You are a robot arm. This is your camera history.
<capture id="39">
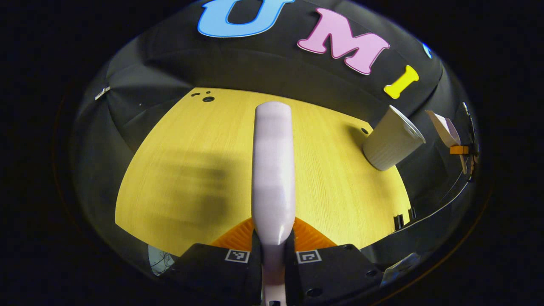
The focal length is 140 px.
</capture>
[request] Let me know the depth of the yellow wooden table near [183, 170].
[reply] Approx. 284 millimetres
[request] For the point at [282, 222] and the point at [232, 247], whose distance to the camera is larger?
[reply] The point at [282, 222]
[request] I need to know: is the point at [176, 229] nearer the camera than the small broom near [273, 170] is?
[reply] Nope
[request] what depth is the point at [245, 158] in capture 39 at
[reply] Approx. 350 millimetres
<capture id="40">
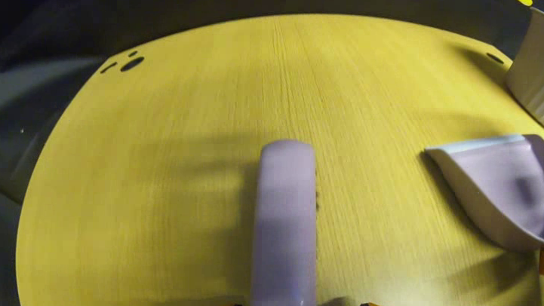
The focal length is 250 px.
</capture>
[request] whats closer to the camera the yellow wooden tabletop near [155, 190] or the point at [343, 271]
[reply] The point at [343, 271]
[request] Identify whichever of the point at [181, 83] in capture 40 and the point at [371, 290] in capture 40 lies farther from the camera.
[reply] The point at [181, 83] in capture 40
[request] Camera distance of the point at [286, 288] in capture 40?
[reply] Approx. 96 millimetres
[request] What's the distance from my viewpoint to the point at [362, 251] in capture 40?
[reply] Approx. 146 millimetres
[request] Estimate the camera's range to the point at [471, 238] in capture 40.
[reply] Approx. 135 millimetres
